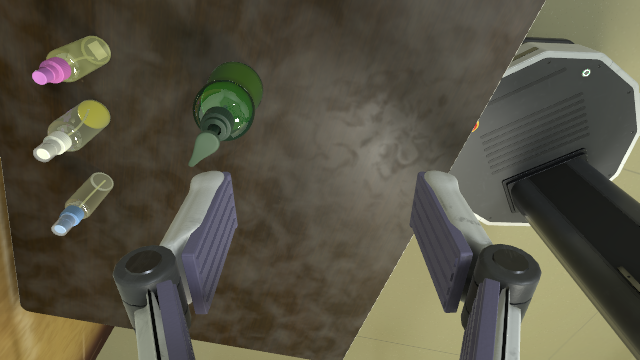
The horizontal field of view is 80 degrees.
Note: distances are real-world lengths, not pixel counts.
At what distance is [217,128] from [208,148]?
0.096ft

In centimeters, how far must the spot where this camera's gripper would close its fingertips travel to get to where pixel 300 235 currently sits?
47.1

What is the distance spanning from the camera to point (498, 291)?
9.0 centimetres

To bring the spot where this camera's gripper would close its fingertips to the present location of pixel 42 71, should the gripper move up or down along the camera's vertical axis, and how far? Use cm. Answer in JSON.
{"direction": "up", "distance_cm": 11.3}

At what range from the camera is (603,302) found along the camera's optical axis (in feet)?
2.551

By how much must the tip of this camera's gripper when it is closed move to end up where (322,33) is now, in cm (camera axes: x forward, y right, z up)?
(30.7, 0.1, 18.3)

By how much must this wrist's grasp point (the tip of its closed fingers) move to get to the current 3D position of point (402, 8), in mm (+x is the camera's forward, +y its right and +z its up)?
(295, 92, 206)

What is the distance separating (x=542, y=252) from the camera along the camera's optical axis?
1.641m

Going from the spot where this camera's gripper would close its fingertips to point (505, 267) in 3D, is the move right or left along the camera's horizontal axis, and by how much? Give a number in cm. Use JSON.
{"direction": "right", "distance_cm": 4.5}

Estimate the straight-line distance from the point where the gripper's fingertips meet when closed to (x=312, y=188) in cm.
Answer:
41.9

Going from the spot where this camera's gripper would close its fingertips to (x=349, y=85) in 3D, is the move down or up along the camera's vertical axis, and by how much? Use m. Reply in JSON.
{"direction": "up", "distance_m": 0.130}

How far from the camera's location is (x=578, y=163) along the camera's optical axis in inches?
41.97

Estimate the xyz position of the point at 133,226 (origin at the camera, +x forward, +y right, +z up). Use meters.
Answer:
(0.584, -0.286, -0.071)

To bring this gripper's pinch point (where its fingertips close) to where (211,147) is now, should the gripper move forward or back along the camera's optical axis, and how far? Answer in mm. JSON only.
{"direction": "forward", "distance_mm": 207}

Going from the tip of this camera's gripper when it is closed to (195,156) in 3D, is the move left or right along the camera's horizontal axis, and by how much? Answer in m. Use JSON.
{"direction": "left", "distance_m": 0.116}

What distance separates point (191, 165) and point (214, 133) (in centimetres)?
4.3

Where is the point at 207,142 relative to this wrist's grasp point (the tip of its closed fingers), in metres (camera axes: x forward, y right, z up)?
(0.205, -0.102, 0.046)

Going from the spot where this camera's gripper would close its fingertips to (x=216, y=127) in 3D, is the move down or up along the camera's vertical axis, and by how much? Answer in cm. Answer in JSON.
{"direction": "up", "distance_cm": 6.2}

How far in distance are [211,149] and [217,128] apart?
0.096 ft

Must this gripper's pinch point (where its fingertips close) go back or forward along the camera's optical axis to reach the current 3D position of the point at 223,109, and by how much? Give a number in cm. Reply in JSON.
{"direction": "forward", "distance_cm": 24.0}
